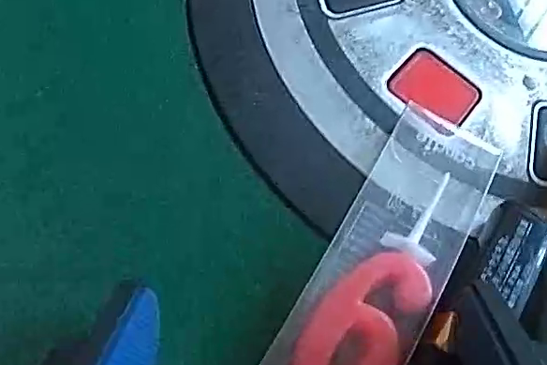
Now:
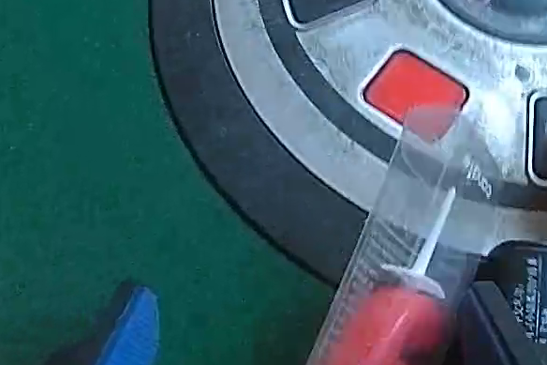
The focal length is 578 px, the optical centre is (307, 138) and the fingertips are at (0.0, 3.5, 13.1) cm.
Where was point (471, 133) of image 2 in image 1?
[482, 131]
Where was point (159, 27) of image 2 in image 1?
out of view
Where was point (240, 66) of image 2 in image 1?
[274, 44]
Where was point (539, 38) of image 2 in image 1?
[545, 55]
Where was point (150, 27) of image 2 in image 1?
out of view
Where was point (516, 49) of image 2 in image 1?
[525, 61]
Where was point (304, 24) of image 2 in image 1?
[336, 14]
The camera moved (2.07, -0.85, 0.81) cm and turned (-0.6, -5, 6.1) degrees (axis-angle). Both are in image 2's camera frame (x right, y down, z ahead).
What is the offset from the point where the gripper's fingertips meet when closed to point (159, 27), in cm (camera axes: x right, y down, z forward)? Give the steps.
Match in image 1: out of view, so can't triangulate
Depth by eye ≈ 17.0 cm
Right of the camera ≈ -4.5 cm
Down from the camera ≈ -3.4 cm
Offset = (right, down, depth) - fingertips = (-4.5, -3.4, 17.0) - (0.0, 3.5, 13.1) = (-4.5, -6.9, 3.9) cm
Between the fingers? no
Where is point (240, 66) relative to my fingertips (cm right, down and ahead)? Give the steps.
Match in image 1: (274, 44)
Lens distortion: small
With the camera's turn undone = (274, 44) rotated by (0.6, 5, -6.1) degrees = (314, 39)
Disparity in x = 314 - 240 = 74 px
Pixels from centre = 314 - 307 = 7 px
Depth = (focal length · move right - pixels from centre · move ahead) / disparity = (578 · 2.07 - 7 · 0.81) / 74 = (1196.46 - 5.67) / 74 = 1190.79 / 74 = 16.1 cm
Right of the camera = (x - centre x) · depth / focal length = (240 - 307) · 16.1 / 578 = -1.9 cm
Down from the camera = (y - centre y) · depth / focal length = (66 - 138) · 16.1 / 578 = -2.0 cm
Offset = (right, down, depth) - fingertips = (-1.9, -2.0, 16.1) - (0.0, 3.5, 13.1) = (-1.9, -5.5, 3.0) cm
Between the fingers? no
